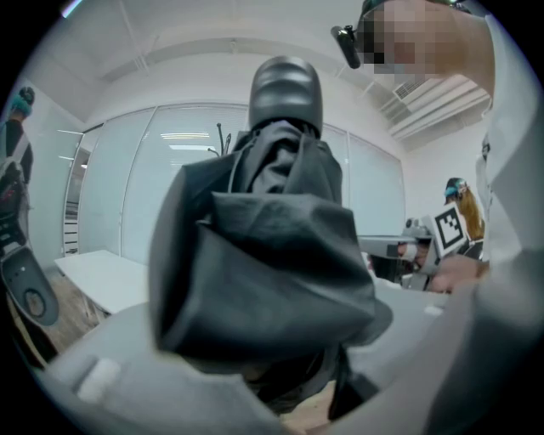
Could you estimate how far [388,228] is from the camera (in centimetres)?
155.5

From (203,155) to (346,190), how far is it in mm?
1622

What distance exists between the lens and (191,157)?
3.621 feet

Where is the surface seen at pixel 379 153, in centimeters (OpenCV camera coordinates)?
(175.4, -105.9, 165.6)

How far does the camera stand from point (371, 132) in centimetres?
163.8

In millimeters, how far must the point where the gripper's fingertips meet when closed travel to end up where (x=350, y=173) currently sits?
1735

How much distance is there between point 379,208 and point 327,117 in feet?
4.792

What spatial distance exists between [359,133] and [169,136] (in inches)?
99.90

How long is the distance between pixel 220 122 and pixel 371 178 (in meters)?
2.085

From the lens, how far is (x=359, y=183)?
145.7cm

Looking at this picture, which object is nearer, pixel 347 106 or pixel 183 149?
pixel 183 149

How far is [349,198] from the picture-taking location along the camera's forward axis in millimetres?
1397

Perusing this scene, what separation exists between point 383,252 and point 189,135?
1739 millimetres

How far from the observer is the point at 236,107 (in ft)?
4.055

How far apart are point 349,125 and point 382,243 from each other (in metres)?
2.162

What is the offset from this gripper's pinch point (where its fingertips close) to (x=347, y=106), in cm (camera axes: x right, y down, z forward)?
(119.4, -187.4, 144.6)

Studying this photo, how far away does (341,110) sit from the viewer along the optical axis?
4.924 feet

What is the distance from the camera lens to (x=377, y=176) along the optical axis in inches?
62.20

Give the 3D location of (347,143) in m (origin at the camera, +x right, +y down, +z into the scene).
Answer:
(0.992, -1.003, 1.470)

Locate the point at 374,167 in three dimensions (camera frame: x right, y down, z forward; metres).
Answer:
(1.505, -0.736, 1.575)

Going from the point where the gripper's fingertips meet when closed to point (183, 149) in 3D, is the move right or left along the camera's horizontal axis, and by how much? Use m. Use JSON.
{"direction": "left", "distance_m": 0.969}

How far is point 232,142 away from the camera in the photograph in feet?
3.879
